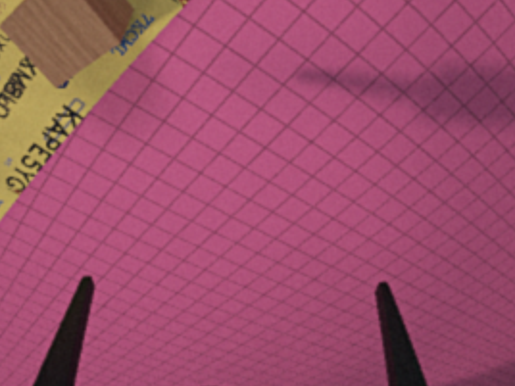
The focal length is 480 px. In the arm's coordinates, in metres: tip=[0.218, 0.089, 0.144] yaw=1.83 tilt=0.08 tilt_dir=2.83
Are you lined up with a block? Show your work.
Block: at (70, 20)
Spot straight below the gripper: (227, 76)
Gap right in the image ≈ -0.061 m
Gap up in the image ≈ 0.049 m
Image right, in the arm's axes = (cos(yaw), sin(yaw)) = (cos(1.83), sin(1.83)) = (-0.256, 0.967)
Image up, in the arm's axes = (-sin(yaw), cos(yaw)) = (-0.967, -0.256)
Move = gap right * image right + gap up * image up = -0.061 * (-0.256, 0.967) + 0.049 * (-0.967, -0.256) = (-0.032, -0.072) m
New position = tip + move = (0.218, 0.089) + (-0.032, -0.072) = (0.186, 0.017) m
Distance to move = sqrt((-0.032)^2 + (-0.072)^2) = 0.079 m
Lined up (within 0.02 m)? 0.079 >= 0.02, so no
